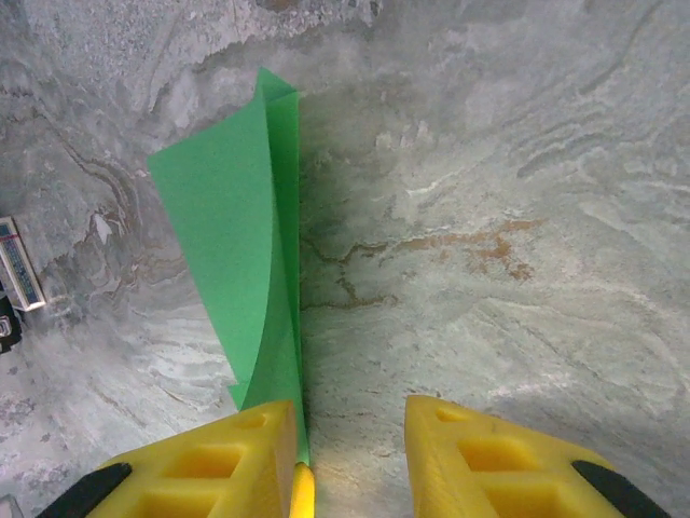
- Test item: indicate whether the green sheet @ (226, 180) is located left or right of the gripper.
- left
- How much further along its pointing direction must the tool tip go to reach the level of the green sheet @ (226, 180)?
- 7.2 centimeters
